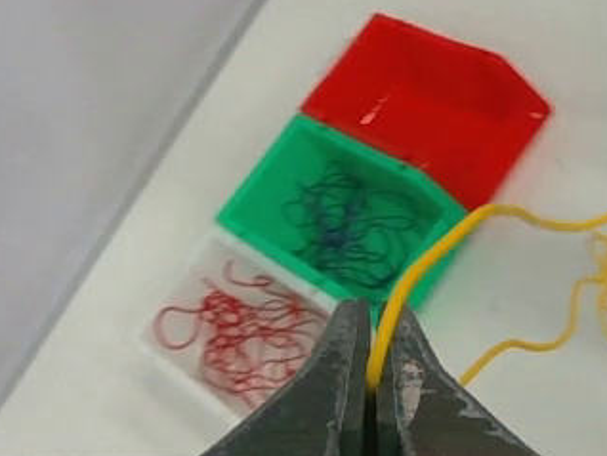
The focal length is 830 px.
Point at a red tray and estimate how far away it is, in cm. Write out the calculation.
Pixel: (420, 94)
Edges: (346, 53), (521, 154)
Apparent size = √((521 − 346)² + (154 − 53)²) = 202 px
True size ≈ 18.4 cm
Distance from the camera = focal length × true size / apparent size = 830 × 18.4 / 202 = 75.6 cm
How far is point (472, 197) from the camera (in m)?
0.675
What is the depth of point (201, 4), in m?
0.885
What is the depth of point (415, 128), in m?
0.769
